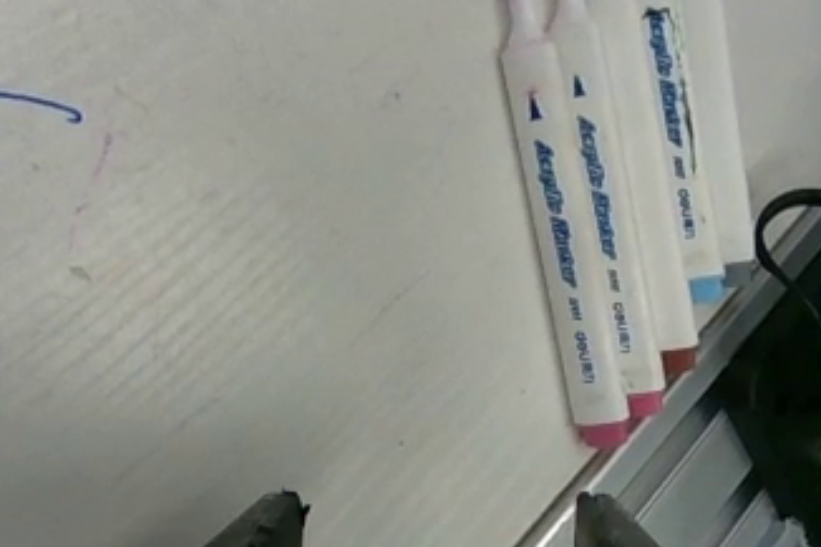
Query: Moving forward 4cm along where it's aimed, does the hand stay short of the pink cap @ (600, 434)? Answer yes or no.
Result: yes
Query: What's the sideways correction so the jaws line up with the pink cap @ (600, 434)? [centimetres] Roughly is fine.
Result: right: 3cm
